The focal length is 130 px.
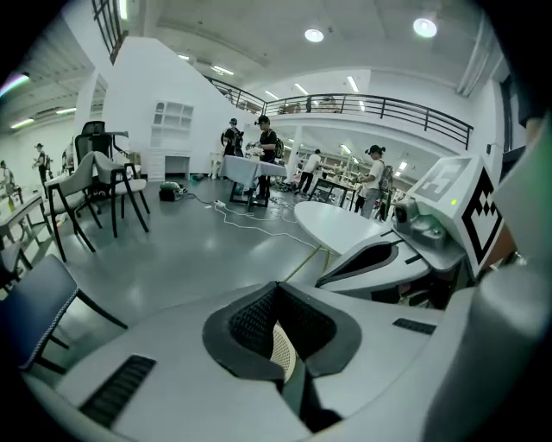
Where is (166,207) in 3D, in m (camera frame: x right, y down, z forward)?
(-1.574, -0.129, 1.570)

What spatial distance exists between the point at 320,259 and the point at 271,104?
7.16 m

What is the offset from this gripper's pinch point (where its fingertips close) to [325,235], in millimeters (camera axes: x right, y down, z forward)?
(129, -3, 230)

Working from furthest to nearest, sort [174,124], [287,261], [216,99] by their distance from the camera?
[216,99]
[174,124]
[287,261]

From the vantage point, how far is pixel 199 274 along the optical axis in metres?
0.86

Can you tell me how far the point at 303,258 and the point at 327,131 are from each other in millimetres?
4977

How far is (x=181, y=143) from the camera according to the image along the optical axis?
9.362ft

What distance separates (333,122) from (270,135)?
116.57 inches

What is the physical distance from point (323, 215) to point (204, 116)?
4.39m

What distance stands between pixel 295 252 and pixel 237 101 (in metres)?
6.77

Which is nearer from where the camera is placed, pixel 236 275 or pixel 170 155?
pixel 236 275

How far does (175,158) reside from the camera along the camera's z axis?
2.93 meters

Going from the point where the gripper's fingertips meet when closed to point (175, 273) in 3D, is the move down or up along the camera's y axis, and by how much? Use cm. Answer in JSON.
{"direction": "down", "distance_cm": 37.1}

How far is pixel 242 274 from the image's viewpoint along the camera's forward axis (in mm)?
978

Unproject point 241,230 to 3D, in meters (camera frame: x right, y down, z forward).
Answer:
(-0.407, 0.172, 1.531)

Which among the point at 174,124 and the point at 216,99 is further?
the point at 216,99

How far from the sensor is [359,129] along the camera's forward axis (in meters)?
3.19

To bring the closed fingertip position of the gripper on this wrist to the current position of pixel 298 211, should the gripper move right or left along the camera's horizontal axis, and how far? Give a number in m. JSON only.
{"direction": "right", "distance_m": 0.076}

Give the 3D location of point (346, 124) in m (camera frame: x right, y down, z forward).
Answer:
(2.284, -2.953, 3.396)

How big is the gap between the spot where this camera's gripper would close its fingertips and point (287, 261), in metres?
1.20

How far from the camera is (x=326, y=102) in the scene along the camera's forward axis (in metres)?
3.97

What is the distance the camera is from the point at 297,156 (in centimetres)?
495.8

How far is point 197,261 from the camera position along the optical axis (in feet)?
3.16

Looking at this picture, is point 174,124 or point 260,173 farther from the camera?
point 174,124

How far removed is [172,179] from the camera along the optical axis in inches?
110.05

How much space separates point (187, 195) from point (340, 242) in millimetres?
2562

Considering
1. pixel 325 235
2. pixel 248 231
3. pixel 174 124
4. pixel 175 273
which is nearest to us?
pixel 325 235
